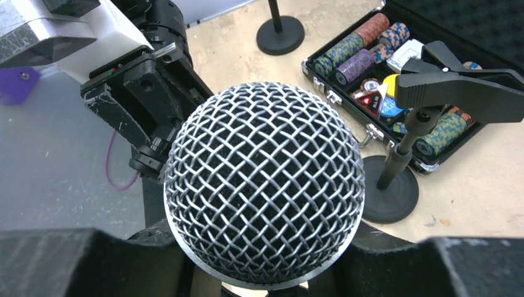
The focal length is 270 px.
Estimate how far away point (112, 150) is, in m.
0.568
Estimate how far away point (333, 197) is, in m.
0.067
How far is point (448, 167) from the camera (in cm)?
41.9
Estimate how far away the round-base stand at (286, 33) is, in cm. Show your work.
Physical size ~ 10.6 cm
Edges: (257, 42), (303, 29)
Size in the image = sqrt((303 - 257)**2 + (42 - 29)**2) = 48 px
Depth = focal length * physical size / size in the image = 270 * 10.6 / 48 = 59.6 cm
